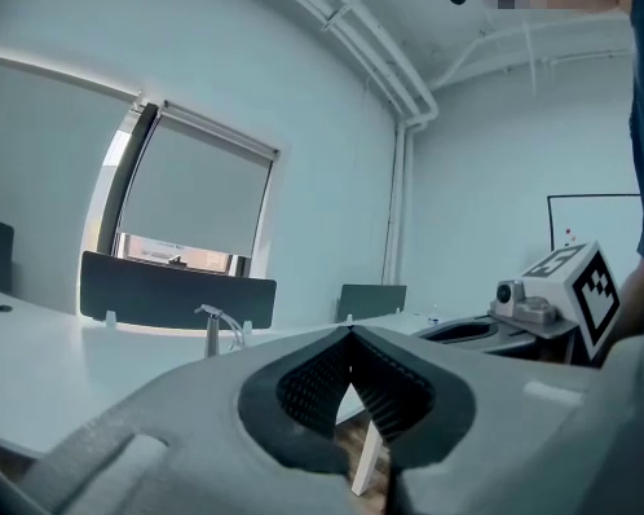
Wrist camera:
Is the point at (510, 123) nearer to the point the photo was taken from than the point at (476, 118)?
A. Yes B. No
A
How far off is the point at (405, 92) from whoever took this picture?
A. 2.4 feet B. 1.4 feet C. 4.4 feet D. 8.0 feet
C
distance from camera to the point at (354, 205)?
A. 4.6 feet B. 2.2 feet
A
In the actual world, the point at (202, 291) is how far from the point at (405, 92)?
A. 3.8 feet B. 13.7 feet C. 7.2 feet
C
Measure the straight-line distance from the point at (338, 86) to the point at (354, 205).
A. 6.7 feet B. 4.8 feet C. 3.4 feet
C
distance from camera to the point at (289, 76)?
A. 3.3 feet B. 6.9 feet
A
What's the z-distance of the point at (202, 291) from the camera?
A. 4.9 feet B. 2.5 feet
B
